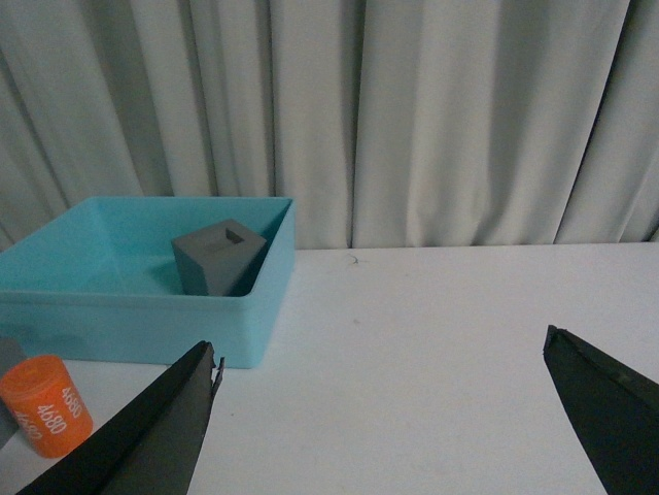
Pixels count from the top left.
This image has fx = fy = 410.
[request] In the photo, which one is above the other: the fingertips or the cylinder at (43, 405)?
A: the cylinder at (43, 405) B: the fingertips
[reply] B
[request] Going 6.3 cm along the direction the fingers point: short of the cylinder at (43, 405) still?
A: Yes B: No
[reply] A
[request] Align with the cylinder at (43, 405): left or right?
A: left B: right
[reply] A
